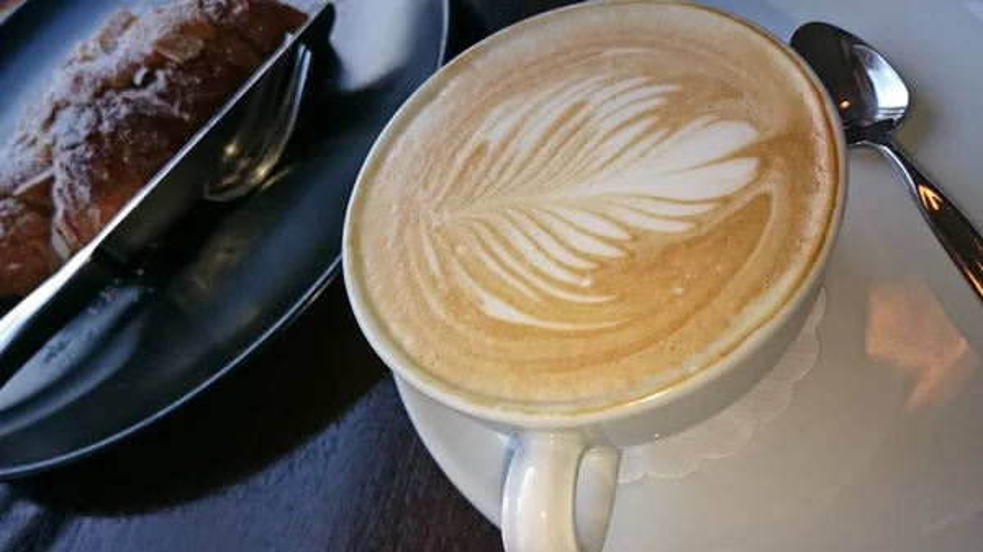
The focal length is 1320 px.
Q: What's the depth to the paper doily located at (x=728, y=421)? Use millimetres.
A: Depth: 315 mm.
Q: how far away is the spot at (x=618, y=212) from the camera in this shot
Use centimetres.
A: Looks like 30.3 cm.
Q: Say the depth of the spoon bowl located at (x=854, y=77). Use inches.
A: Roughly 14.3 in from the viewpoint.
